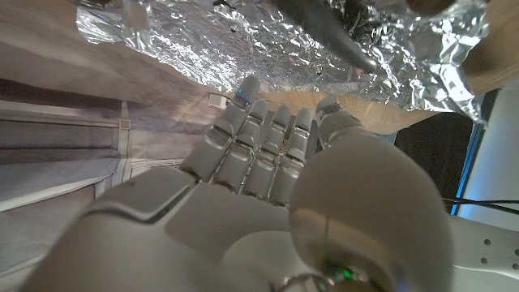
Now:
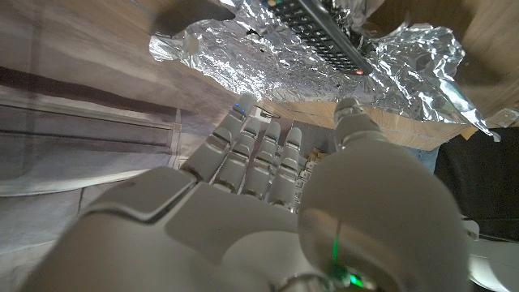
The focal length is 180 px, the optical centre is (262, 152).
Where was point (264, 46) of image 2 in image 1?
[236, 24]
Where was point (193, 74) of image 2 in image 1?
[141, 58]
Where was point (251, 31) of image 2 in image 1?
[220, 1]
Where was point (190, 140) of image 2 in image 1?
[143, 139]
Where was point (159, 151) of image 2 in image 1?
[102, 155]
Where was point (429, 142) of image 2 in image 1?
[391, 127]
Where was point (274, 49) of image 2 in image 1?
[249, 27]
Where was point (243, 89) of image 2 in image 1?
[210, 79]
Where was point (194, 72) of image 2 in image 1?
[144, 57]
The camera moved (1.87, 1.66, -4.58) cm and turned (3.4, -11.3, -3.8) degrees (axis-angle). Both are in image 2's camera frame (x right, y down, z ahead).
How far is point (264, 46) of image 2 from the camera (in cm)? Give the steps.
Match in image 1: (236, 24)
Lens distortion: small, but non-square pixels can throw off triangulation
Estimated depth ≈ 26.8 cm
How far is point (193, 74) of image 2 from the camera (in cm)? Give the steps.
Match in image 1: (141, 58)
Lens distortion: small, but non-square pixels can throw off triangulation
Estimated depth ≈ 63.4 cm
